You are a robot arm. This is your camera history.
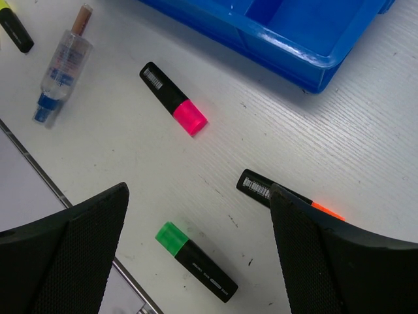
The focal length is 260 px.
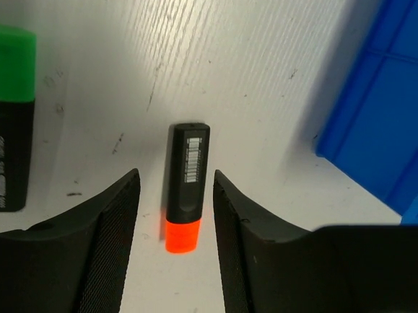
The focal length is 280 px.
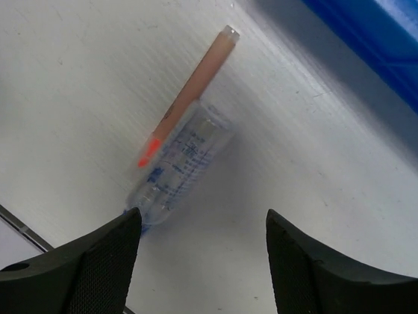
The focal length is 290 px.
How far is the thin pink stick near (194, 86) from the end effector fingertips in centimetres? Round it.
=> 8 cm
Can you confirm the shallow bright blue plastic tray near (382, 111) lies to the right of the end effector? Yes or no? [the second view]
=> yes
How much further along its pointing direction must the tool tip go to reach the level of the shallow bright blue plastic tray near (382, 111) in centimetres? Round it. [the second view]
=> 5 cm
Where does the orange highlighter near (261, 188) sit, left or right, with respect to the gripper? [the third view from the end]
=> right
